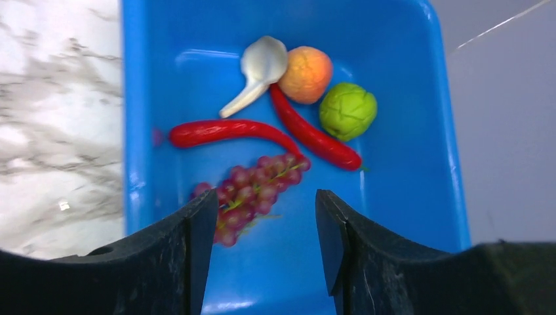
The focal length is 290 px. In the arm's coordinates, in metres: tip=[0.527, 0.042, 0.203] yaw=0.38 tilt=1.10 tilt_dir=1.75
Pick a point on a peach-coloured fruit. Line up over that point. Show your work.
Peach-coloured fruit: at (303, 82)
Where the gripper would land: (212, 204)
Gap right in the image ≈ 0.087 m
Gap up in the image ≈ 0.134 m
Image right, in the arm's axes = (cos(yaw), sin(yaw)) = (cos(0.38), sin(0.38)) = (0.929, 0.371)
Image up, in the arm's axes = (-sin(yaw), cos(yaw)) = (-0.371, 0.929)
Move = gap right · image right + gap up · image up = 0.087 · (0.929, 0.371) + 0.134 · (-0.371, 0.929) = (0.031, 0.157) m
New position = tip + move = (0.527, 0.042) + (0.031, 0.157) = (0.558, 0.199) m
Distance to move = √(0.031² + 0.157²) = 0.160 m
Lined up already (within 0.02 m)? 0.160 ≥ 0.02, so no
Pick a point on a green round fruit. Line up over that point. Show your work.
Green round fruit: at (348, 105)
Where the gripper would land: (212, 204)
Gap right in the image ≈ 0.139 m
Gap up in the image ≈ 0.110 m
Image right, in the arm's axes = (cos(yaw), sin(yaw)) = (cos(0.38), sin(0.38)) = (0.929, 0.371)
Image up, in the arm's axes = (-sin(yaw), cos(yaw)) = (-0.371, 0.929)
Move = gap right · image right + gap up · image up = 0.139 · (0.929, 0.371) + 0.110 · (-0.371, 0.929) = (0.088, 0.154) m
New position = tip + move = (0.527, 0.042) + (0.088, 0.154) = (0.615, 0.196) m
Distance to move = √(0.088² + 0.154²) = 0.177 m
Lined up already (within 0.02 m)? 0.177 ≥ 0.02, so no
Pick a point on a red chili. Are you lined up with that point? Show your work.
Red chili: at (319, 142)
Where the gripper would land: (212, 204)
Gap right in the image ≈ 0.120 m
Gap up in the image ≈ 0.073 m
Image right, in the arm's axes = (cos(yaw), sin(yaw)) = (cos(0.38), sin(0.38)) = (0.929, 0.371)
Image up, in the arm's axes = (-sin(yaw), cos(yaw)) = (-0.371, 0.929)
Move = gap right · image right + gap up · image up = 0.120 · (0.929, 0.371) + 0.073 · (-0.371, 0.929) = (0.084, 0.112) m
New position = tip + move = (0.527, 0.042) + (0.084, 0.112) = (0.611, 0.154) m
Distance to move = √(0.084² + 0.112²) = 0.140 m
Lined up (within 0.02 m)? 0.140 ≥ 0.02, so no
